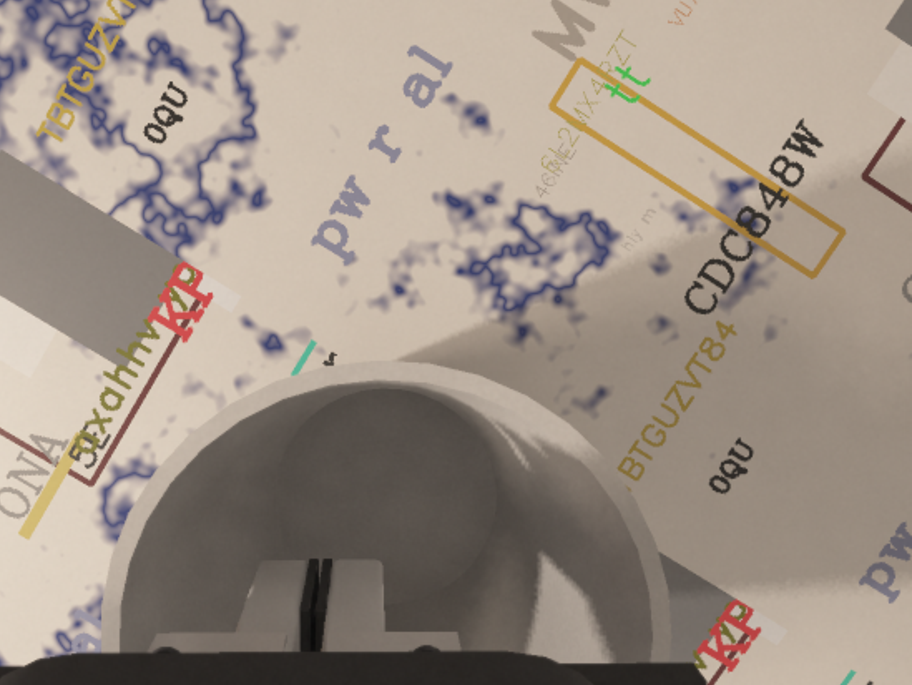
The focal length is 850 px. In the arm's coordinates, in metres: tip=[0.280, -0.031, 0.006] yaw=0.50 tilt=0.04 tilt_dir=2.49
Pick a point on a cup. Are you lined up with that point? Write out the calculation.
Cup: pixel (404, 502)
Spot straight below the gripper: (338, 508)
Error right in the image: about 0.017 m
Error up in the image: about 0.002 m
Image right, in the arm's axes = (cos(yaw), sin(yaw)) = (cos(0.50), sin(0.50)) = (0.878, 0.479)
Image up, in the arm's axes = (-sin(yaw), cos(yaw)) = (-0.479, 0.878)
Move = error right * image right + error up * image up = 0.017 * (0.878, 0.479) + 0.002 * (-0.479, 0.878) = (0.014, 0.010) m
Goal = tip + move = (0.280, -0.031) + (0.014, 0.010) = (0.294, -0.021) m
Length of the move = sqrt(0.014^2 + 0.010^2) = 0.017 m
Lined up (within 0.02 m)? 0.017 < 0.02, so yes
